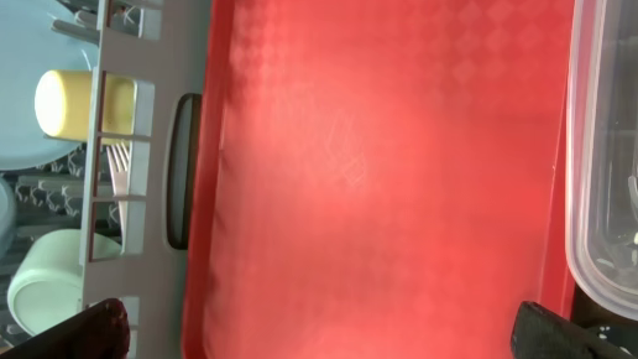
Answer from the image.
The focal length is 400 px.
Is the distance from the camera to the spot at (178, 57) smaller than the distance from the camera to the spot at (322, 113)?
[1] No [2] Yes
1
What's the length of the vector from the spot at (322, 113) to the spot at (297, 328)?
[1] 168 mm [2] 97 mm
1
the spot at (554, 61) further from lens than the spot at (297, 328)
[1] Yes [2] No
2
